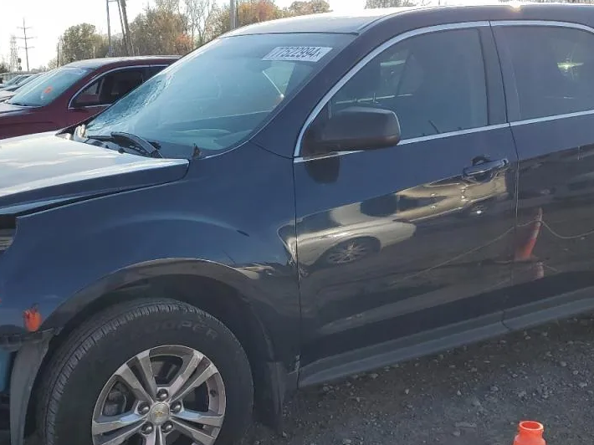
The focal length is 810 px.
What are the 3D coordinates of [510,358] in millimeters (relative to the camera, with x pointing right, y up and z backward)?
(1255, -800, -4760)

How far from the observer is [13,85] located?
22.4 metres

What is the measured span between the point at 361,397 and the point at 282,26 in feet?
6.55

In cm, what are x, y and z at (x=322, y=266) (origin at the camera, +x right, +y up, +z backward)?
(11, -18, -339)

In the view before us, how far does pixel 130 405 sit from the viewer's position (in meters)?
3.12

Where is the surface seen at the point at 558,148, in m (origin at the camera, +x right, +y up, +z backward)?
(1.30, 0.37, -4.10)

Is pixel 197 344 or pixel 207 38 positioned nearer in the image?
pixel 197 344

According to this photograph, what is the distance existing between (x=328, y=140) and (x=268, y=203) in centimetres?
36

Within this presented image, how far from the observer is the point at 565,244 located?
418 centimetres

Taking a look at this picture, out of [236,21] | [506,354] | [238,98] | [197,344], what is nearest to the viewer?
[197,344]

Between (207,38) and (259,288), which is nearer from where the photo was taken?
(259,288)

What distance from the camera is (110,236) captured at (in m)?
2.95

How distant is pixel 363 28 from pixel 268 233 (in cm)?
113

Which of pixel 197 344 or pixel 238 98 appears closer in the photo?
pixel 197 344

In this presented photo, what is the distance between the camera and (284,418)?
13.1ft

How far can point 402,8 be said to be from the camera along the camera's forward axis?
4.03m

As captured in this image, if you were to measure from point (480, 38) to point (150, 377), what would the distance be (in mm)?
2307

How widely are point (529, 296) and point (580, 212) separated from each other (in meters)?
0.50

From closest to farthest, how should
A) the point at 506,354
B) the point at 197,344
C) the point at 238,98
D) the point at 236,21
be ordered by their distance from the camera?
the point at 197,344, the point at 238,98, the point at 506,354, the point at 236,21

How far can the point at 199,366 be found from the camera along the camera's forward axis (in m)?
3.16

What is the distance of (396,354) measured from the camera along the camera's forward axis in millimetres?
3710

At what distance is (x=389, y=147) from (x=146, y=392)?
1.46m

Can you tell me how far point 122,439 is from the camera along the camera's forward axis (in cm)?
304
